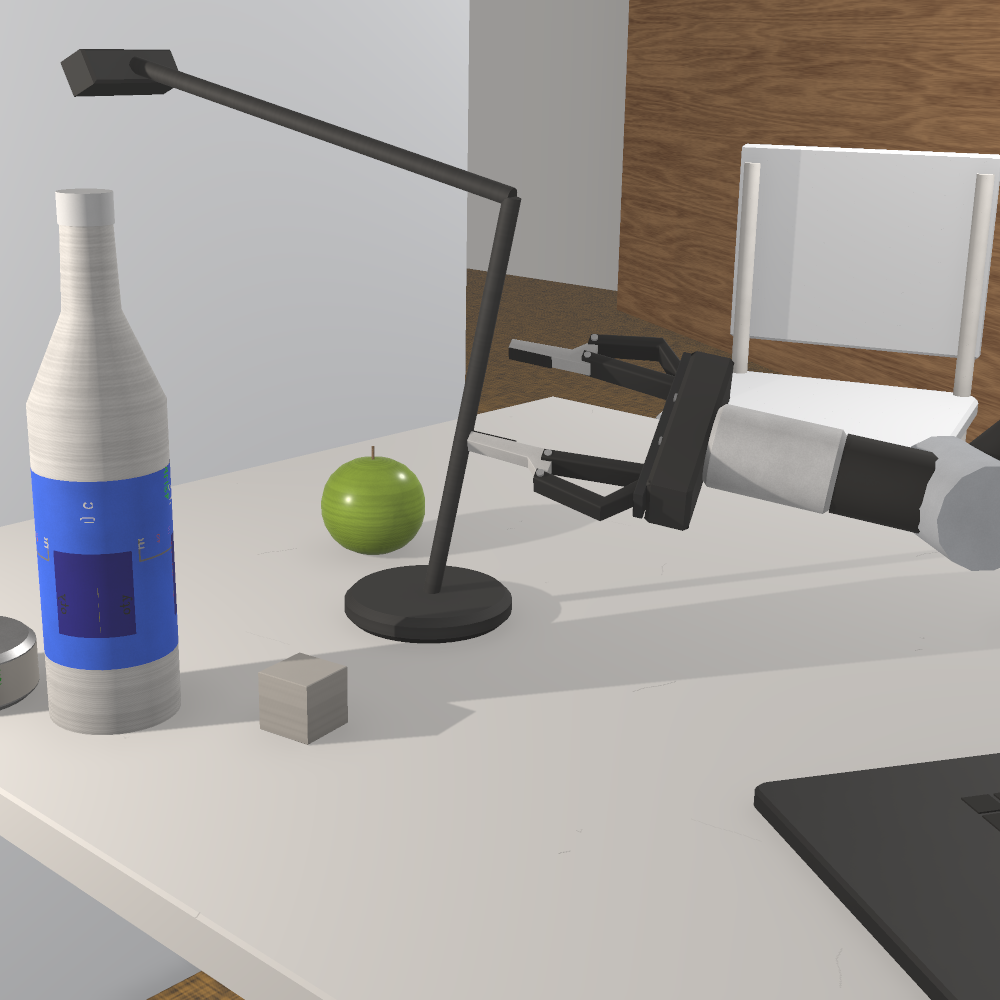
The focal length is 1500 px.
Query: Is the point at 874,501 less than 2 m from the camera? (Y/N)
Result: Y.
Query: What is the Euclidean distance between the cube @ 303,698 and the point at 875,541? Round it.
Result: Around 0.6 m.
Query: Checking: how far is the cube @ 303,698 from my camera right now? Round it.
Result: Around 0.8 m.
Query: How far is the bottle @ 102,497 from where the picture was taken? Round it.
Result: Depth: 0.8 m.
Query: Find which of the point at 57,899 and the point at 861,340 lies farther from the camera.
Result: It would be the point at 861,340.
Query: Identify the one closer to the camera: the point at 629,180 or the point at 453,583.
Result: The point at 453,583 is closer to the camera.
Query: how far away is the point at 22,501 from the camera in this shot
Round it.
Result: Approximately 1.4 m.
